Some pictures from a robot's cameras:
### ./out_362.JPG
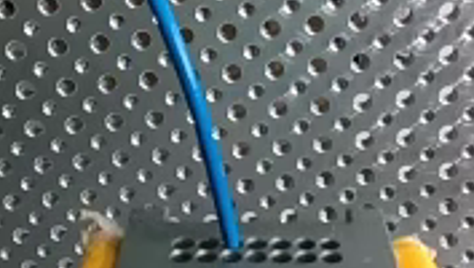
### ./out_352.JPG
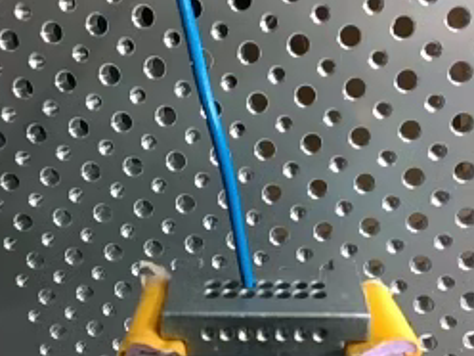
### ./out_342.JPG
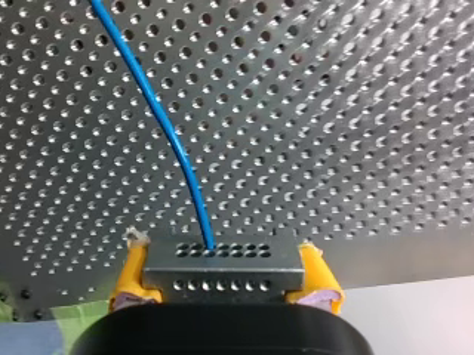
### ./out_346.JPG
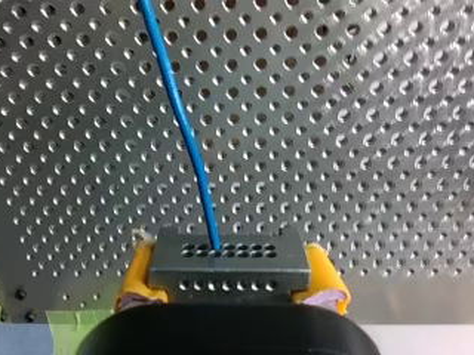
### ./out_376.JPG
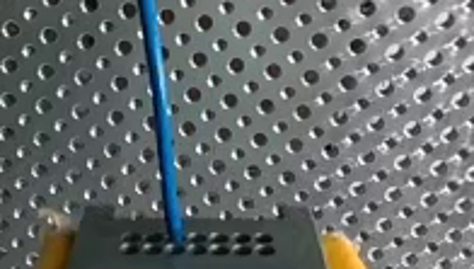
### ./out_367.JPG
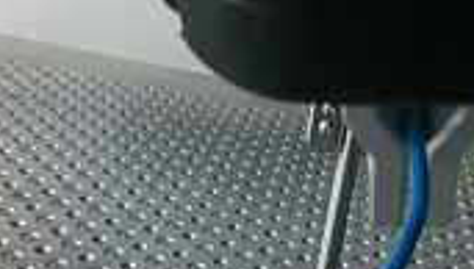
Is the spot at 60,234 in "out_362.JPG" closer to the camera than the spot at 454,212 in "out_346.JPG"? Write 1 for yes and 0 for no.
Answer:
0
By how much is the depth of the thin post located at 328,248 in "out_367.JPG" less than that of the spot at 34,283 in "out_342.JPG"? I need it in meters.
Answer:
0.157 m
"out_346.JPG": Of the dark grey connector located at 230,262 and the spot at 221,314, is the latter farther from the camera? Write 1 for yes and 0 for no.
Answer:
0
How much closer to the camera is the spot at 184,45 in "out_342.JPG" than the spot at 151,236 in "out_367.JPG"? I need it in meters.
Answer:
0.095 m
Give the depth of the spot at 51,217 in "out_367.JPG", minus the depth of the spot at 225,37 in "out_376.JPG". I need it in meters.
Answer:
0.058 m
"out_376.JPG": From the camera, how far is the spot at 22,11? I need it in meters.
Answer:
0.374 m
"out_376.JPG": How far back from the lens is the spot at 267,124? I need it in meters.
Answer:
0.400 m
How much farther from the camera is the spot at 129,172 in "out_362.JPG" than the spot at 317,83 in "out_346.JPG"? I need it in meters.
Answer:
0.087 m
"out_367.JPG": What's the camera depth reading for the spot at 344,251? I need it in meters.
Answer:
0.450 m
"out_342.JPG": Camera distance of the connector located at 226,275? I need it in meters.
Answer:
0.111 m
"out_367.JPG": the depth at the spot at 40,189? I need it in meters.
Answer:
0.465 m
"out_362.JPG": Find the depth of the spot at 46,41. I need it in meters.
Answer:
0.377 m
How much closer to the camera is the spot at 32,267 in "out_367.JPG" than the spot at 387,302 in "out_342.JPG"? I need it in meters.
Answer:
0.070 m
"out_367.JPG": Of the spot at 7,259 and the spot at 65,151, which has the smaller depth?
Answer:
the spot at 7,259
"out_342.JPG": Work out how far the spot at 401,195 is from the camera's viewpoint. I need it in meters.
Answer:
0.397 m
